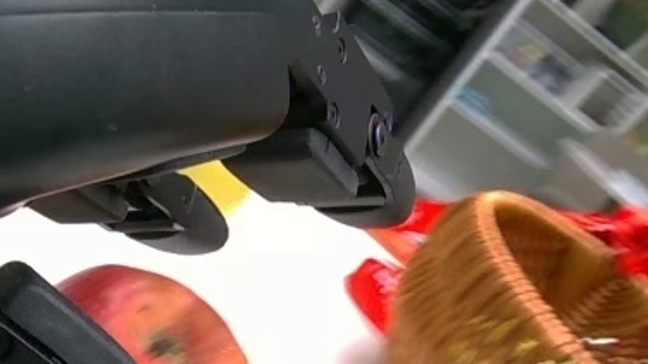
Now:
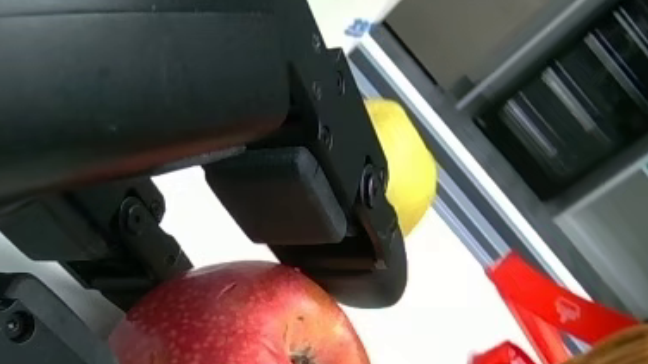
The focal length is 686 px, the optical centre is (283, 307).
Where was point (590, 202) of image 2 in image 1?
[418, 141]
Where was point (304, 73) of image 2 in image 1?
on the gripper
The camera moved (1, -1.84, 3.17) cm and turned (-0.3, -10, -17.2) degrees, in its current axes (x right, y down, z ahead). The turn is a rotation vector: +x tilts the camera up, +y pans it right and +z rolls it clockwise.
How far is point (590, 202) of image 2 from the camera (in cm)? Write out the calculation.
Match in image 1: (418, 141)
Lens distortion: small
With the camera's turn undone = (418, 141) rotated by (0.3, 10, 17.2) degrees = (594, 196)
Parallax in y = 196 − 202 = -6 px, too small to triangulate
Estimated depth ≈ 343.3 cm
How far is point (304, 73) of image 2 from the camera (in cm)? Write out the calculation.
Match in image 1: it moves with the camera, so can't triangulate
Estimated depth ≈ 11.7 cm
